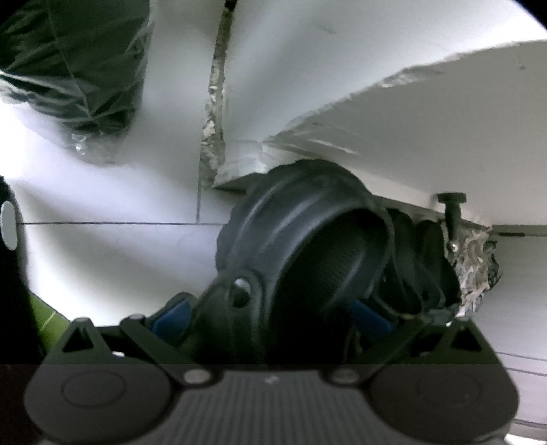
1. Give the range difference of the surface at column 211, row 244 relative to the surface at column 363, row 114. I need it in cm.
roughly 12.3 cm
2. What's the straight distance from the surface at column 247, row 78 over to the surface at column 98, row 179, in cm?
roughly 14.3 cm
3. Tell me the distance between the surface at column 131, row 282 and the surface at column 92, row 341. I need it in cm.
roughly 12.8 cm
4. How far is the surface at column 131, row 282 from me, looking through this camera, in cm?
roughly 18.8 cm
5. In this image, is the surface at column 247, row 78 over 40 cm away from the camera? Yes or no?
no
6. Which has the larger depth value, the surface at column 362, row 429 or the surface at column 92, row 341?
the surface at column 92, row 341
